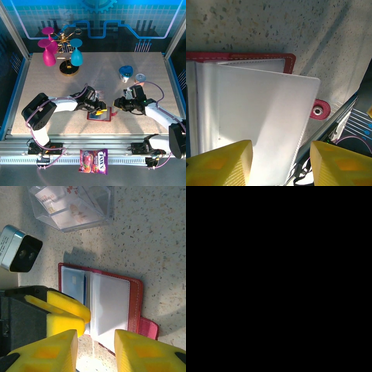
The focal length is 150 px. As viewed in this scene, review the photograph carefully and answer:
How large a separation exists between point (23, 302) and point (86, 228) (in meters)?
0.13

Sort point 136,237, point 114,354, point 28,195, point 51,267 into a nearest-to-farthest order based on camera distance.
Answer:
point 136,237, point 114,354, point 51,267, point 28,195

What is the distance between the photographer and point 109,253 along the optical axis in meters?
0.18

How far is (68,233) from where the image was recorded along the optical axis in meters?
0.24

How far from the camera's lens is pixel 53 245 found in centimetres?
27.5

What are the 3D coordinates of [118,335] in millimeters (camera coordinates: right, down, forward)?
(13, 30, 79)

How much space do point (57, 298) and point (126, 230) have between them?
11.2 centimetres

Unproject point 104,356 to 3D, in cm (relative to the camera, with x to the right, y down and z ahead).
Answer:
(1.6, 11.1, 21.4)

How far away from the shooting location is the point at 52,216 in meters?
0.21

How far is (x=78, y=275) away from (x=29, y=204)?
0.742 ft

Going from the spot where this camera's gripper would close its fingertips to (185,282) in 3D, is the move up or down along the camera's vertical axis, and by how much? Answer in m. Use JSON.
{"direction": "up", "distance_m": 0.033}

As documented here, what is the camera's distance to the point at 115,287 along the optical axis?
6.71 inches

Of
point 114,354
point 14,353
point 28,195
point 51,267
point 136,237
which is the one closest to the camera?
point 14,353

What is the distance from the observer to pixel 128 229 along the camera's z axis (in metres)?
0.16

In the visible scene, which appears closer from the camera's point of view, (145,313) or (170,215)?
(170,215)

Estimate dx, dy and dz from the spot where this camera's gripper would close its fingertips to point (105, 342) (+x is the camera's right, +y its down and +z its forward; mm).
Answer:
(15, 47, 102)

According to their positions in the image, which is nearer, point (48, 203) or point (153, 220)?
point (153, 220)

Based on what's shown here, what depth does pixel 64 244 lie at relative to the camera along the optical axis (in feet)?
0.82

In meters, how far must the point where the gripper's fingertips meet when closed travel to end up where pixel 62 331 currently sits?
0.05

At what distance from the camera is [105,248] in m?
0.18

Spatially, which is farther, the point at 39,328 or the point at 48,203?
the point at 48,203

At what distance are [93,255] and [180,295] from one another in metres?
0.11

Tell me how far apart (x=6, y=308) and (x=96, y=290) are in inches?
4.09

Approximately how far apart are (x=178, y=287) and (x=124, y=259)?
2.44 inches

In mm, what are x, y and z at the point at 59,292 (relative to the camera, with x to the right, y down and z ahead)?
(-44, 18, 200)

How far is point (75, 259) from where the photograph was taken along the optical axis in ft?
0.76

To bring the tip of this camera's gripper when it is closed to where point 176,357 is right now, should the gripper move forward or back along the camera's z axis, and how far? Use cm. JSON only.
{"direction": "back", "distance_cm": 3.5}
